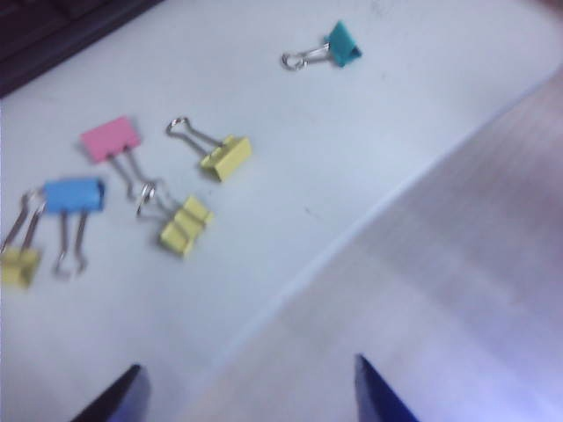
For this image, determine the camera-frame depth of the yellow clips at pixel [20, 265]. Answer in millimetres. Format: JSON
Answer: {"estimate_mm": 181}
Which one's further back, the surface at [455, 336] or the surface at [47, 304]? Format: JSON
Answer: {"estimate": "surface at [455, 336]"}
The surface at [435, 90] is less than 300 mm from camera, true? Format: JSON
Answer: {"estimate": true}
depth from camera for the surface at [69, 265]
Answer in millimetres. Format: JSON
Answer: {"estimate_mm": 188}
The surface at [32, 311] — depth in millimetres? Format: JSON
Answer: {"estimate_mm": 177}
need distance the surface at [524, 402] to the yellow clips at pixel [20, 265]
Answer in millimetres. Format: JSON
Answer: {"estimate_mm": 269}
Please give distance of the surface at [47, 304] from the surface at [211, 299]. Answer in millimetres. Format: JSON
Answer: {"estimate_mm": 72}
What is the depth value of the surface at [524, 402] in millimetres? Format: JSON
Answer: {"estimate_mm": 224}
